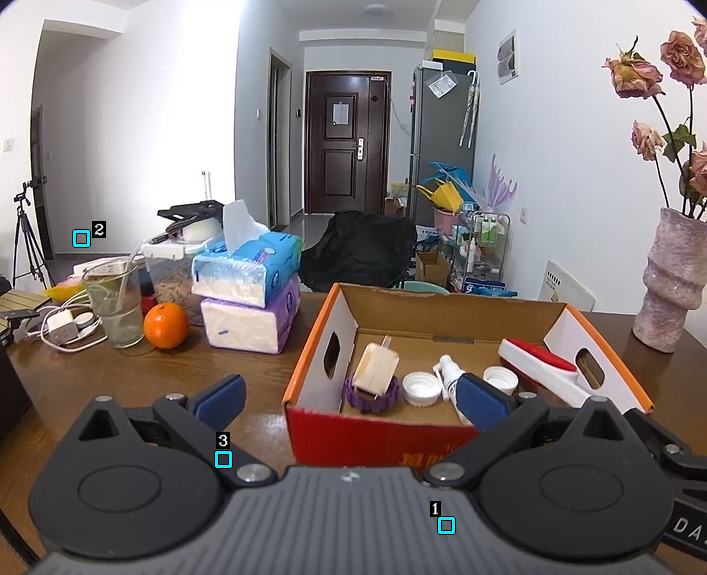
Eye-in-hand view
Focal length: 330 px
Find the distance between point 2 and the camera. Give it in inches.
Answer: 109
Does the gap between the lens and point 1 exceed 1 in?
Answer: Yep.
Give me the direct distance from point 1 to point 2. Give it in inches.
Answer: 163
